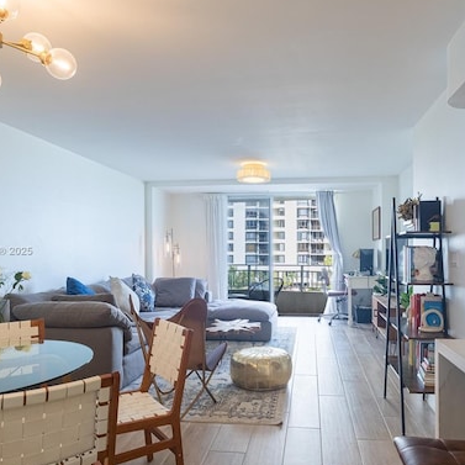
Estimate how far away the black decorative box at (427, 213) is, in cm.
285.9
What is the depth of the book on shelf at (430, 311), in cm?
271.7
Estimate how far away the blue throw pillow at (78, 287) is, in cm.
413.7
